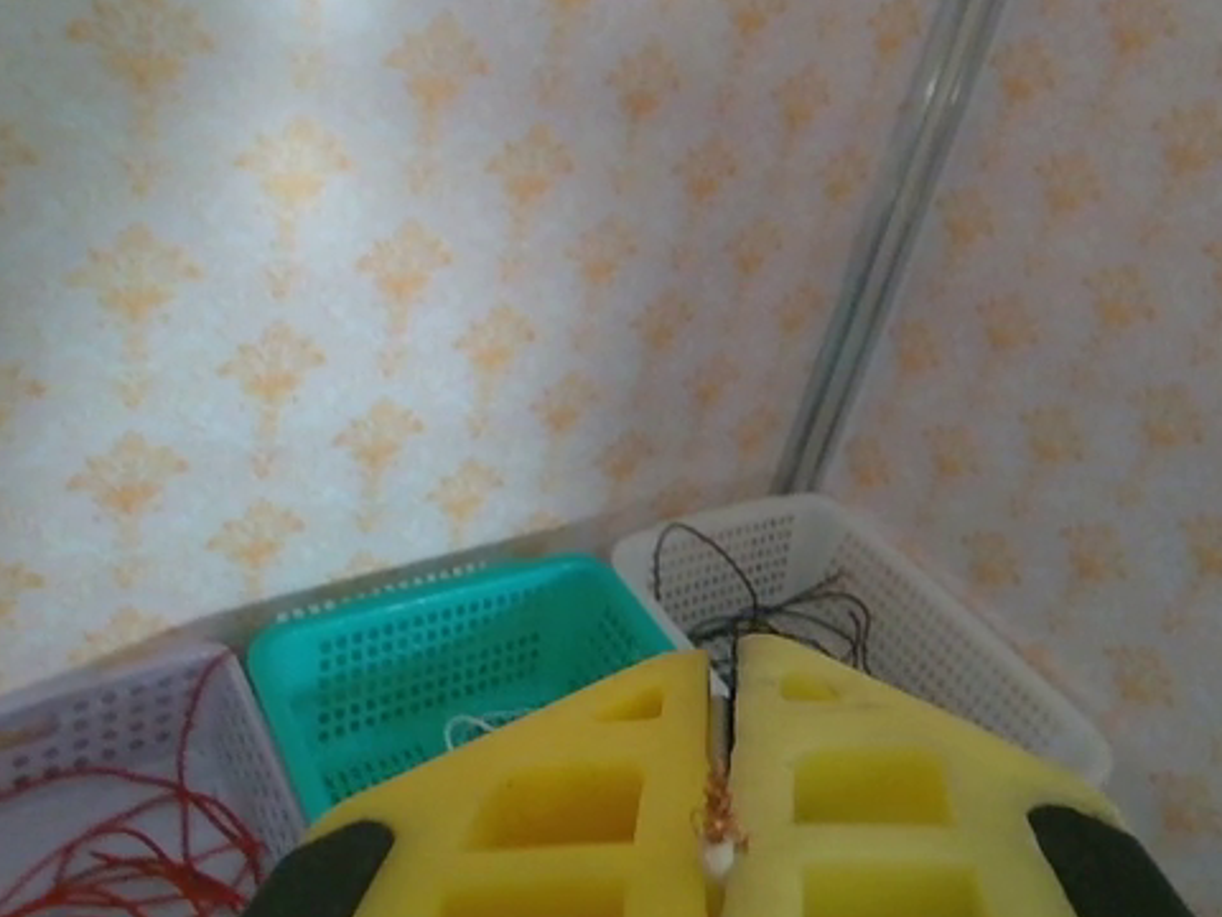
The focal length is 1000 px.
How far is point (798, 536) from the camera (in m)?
0.93
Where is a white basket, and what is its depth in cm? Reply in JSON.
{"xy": [933, 648], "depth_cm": 84.9}
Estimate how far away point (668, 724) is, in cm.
7.5
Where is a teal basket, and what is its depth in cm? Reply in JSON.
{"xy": [362, 681], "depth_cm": 67.4}
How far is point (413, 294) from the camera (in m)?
0.61
